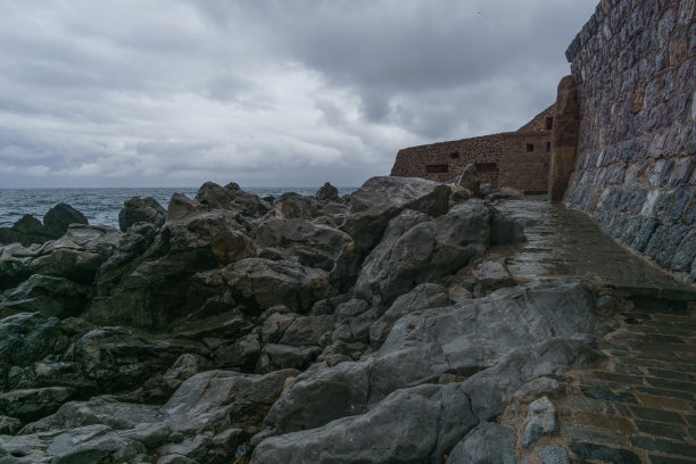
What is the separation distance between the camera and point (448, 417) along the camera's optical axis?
2717mm

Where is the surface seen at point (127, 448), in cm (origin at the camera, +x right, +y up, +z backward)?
(-189, -186, -360)

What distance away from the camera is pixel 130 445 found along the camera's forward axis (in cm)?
363

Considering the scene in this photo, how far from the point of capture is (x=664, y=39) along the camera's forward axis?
17.9ft

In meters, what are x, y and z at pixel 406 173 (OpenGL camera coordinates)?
(3.43, 3.43, -24.55)

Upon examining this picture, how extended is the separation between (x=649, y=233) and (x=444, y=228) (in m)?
2.41

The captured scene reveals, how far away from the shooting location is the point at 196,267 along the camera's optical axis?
8148 millimetres

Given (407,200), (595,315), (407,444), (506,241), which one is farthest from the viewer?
(407,200)

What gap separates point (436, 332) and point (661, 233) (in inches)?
116

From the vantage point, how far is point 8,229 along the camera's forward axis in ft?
58.5

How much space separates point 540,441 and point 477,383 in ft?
2.15

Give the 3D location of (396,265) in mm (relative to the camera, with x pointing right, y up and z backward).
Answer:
(643, -446, -5574)

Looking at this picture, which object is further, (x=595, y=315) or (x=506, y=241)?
(x=506, y=241)

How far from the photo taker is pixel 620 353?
3.07m

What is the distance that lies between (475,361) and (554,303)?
99 centimetres

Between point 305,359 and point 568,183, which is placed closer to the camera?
point 305,359

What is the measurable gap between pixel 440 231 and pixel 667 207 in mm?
2572

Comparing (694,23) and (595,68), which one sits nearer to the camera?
(694,23)

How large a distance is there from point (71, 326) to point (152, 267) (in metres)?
1.60

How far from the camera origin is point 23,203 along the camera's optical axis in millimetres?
50156

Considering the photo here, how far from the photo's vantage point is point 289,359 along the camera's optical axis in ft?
18.7

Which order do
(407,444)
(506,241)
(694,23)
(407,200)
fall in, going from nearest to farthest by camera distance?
(407,444), (694,23), (506,241), (407,200)

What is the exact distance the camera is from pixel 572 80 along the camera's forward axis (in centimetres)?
1094
